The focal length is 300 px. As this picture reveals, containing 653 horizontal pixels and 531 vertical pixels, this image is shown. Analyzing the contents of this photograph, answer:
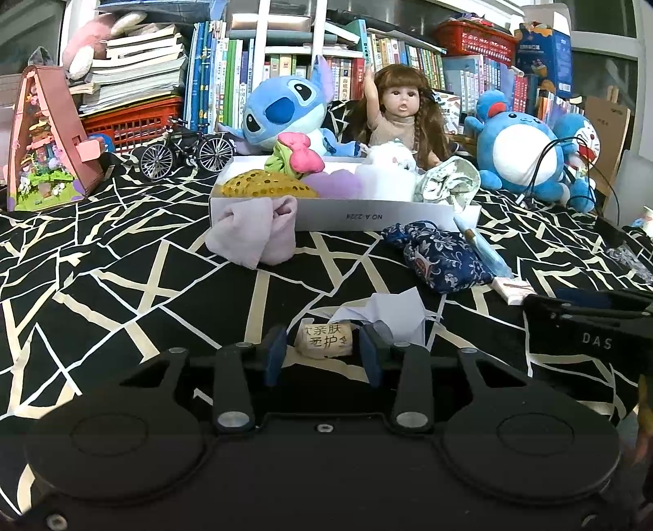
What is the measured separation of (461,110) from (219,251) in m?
0.66

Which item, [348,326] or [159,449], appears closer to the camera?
[159,449]

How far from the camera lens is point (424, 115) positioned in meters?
0.49

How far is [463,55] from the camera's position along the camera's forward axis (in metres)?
0.59

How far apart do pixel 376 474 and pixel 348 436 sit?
0.01 meters

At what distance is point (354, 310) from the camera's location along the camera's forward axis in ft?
0.56

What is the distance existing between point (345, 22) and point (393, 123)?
0.946 ft

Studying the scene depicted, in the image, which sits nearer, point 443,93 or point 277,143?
point 277,143

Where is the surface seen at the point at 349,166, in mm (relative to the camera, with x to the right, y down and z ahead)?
(40, -146, 472)

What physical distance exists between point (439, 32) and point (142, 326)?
91.7 cm

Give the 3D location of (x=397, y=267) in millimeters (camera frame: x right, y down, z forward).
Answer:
(60, 8, 247)

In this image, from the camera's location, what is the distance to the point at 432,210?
0.997ft

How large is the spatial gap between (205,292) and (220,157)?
37.5 centimetres

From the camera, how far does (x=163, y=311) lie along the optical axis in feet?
0.58

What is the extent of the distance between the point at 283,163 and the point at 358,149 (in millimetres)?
164

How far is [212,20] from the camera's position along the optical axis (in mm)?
412

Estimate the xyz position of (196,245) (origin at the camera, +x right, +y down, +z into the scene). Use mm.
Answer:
(-115, -11, 256)

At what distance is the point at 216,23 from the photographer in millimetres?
409

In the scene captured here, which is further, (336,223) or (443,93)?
(443,93)

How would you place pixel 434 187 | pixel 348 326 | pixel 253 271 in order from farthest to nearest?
pixel 434 187
pixel 253 271
pixel 348 326

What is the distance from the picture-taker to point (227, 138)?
495mm

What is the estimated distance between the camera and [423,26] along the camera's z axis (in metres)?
0.72

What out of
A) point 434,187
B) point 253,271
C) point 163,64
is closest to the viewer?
point 253,271
